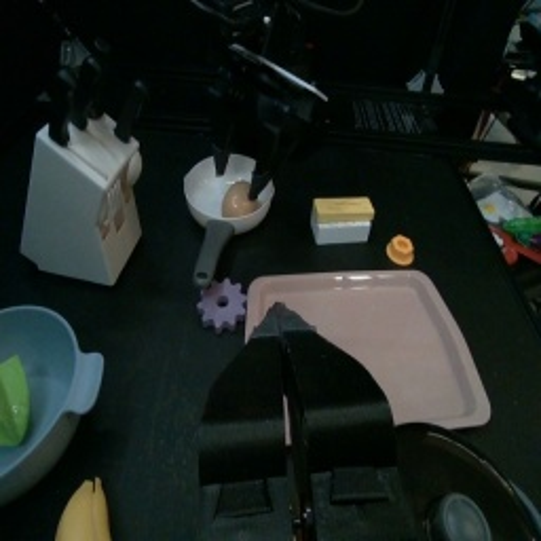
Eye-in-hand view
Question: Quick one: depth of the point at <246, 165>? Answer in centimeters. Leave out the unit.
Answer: 46.1

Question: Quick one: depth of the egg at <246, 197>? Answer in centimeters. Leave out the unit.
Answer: 40.1

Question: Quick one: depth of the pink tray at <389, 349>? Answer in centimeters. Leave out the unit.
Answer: 32.8

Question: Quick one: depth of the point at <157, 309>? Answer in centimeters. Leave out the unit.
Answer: 34.5

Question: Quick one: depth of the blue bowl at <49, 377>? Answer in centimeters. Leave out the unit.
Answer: 28.4

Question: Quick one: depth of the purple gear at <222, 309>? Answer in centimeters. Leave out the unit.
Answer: 34.0

